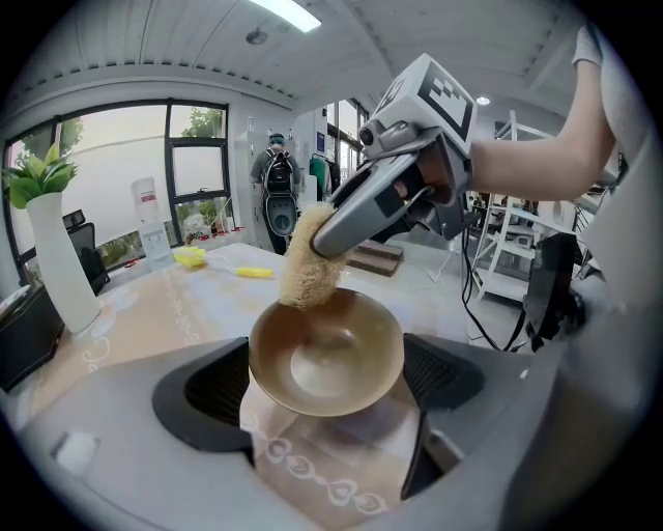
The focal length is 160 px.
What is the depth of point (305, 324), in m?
0.149
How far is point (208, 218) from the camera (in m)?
2.119
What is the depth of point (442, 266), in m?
2.106
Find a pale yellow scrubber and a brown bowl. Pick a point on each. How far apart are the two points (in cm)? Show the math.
Pale yellow scrubber: pixel (309, 281), depth ~ 12.9 cm
Brown bowl: pixel (333, 358), depth ~ 13.4 cm
Offset in the image plane ~ 7.8 cm
Depth offset = 13.4 - 12.9 = 0.5 cm
Total distance = sqrt(offset in the image plane**2 + depth offset**2) = sqrt(7.8**2 + 0.5**2) = 7.8 cm
